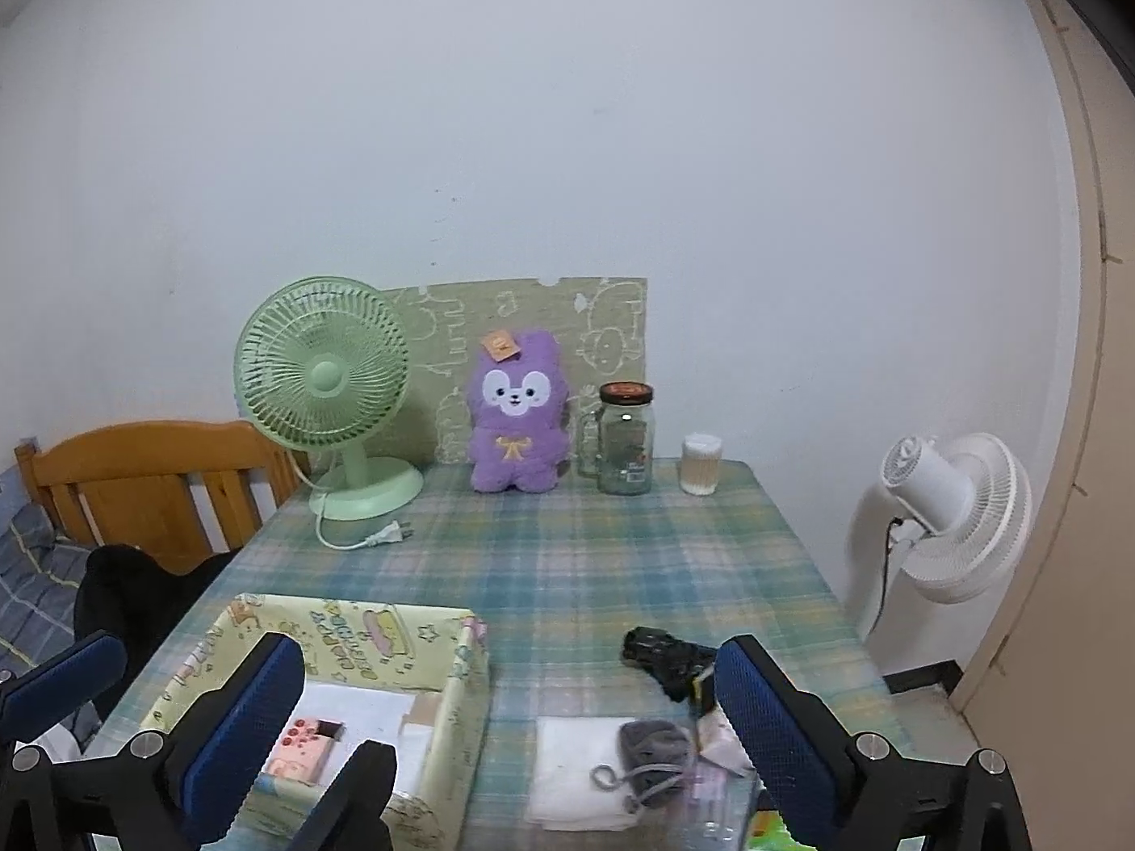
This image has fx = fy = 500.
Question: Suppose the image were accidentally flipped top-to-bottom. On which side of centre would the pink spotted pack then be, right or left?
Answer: left

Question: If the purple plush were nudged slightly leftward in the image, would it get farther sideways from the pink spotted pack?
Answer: no

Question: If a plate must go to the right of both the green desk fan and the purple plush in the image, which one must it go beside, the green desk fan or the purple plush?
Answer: the purple plush

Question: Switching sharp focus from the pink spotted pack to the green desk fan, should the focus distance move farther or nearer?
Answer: farther

